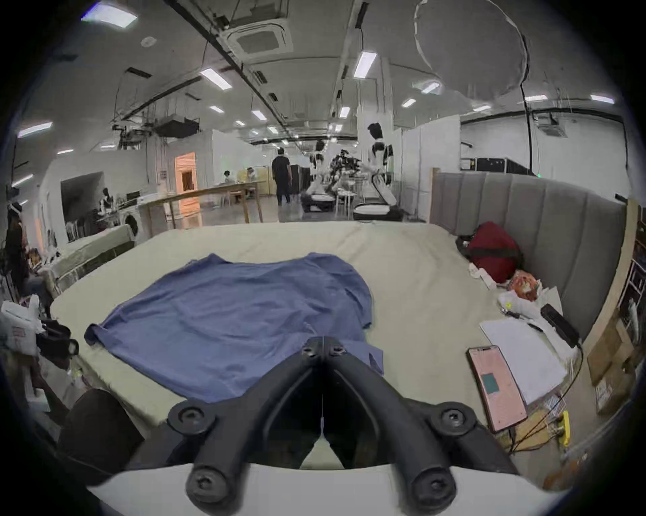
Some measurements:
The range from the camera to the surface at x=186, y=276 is 0.50 metres.
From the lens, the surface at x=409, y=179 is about 3.31 metres away.
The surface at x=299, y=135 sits 7.16 metres from the camera.
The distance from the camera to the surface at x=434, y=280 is 0.47 metres.
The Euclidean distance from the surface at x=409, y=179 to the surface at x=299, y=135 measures 6.05 metres.
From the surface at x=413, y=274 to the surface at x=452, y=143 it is 2.66 metres.
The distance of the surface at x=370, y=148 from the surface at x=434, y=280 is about 2.41 metres.
